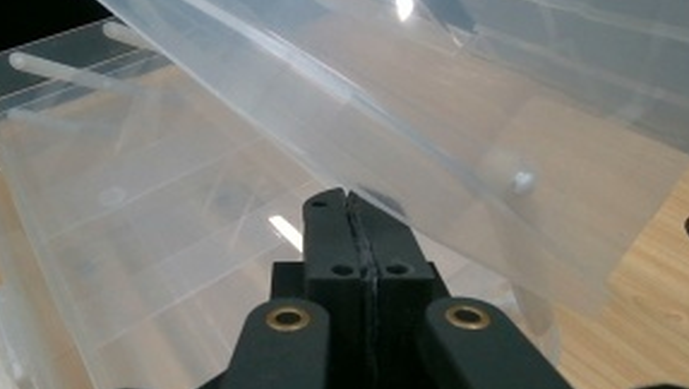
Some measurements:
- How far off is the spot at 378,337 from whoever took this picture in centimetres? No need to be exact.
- About 8 cm
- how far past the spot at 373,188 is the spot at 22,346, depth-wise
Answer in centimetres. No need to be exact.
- About 11 cm
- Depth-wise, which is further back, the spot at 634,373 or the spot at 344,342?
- The spot at 634,373
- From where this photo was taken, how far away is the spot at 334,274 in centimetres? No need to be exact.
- About 8 cm
